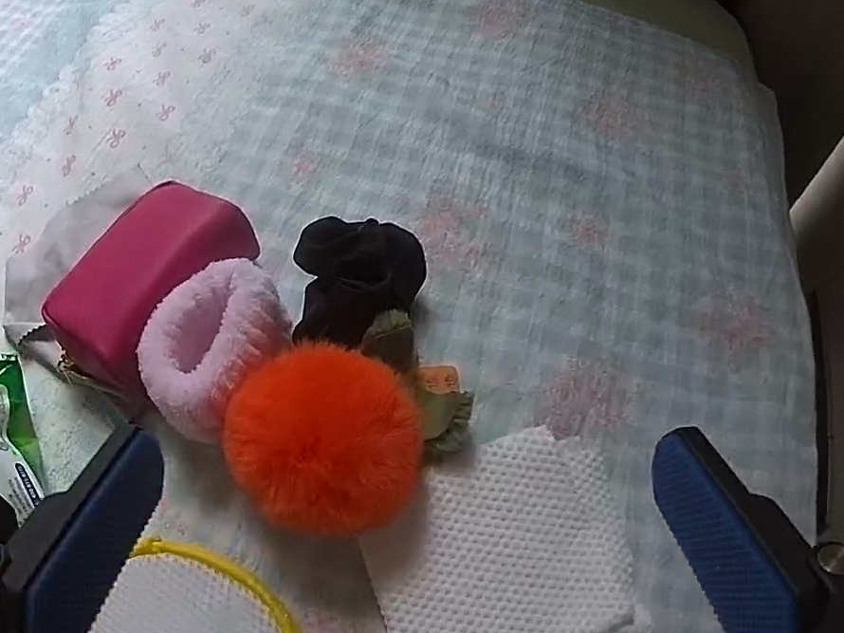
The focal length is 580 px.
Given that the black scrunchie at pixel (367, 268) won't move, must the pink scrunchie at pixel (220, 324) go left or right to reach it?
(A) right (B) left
A
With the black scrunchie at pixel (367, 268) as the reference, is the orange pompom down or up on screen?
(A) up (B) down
B
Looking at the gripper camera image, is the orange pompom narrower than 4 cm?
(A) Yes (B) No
B
